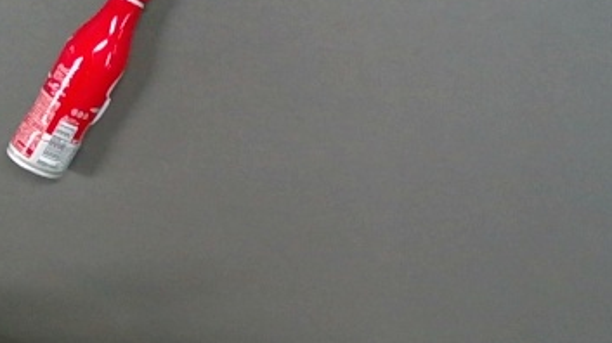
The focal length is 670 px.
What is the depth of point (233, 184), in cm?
60.4
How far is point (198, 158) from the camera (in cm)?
60.0
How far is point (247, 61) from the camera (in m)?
0.586
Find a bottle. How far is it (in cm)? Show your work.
Position in the image: (80, 78)
Edge pixels: (57, 58), (113, 89)
Span in the image = sqrt((113 - 57)^2 + (89 - 58)^2) = 64 px
Actual span ≈ 5.1 cm
Depth = focal length * actual span / span in the image = 670 * 5.1 / 64 = 53.4 cm
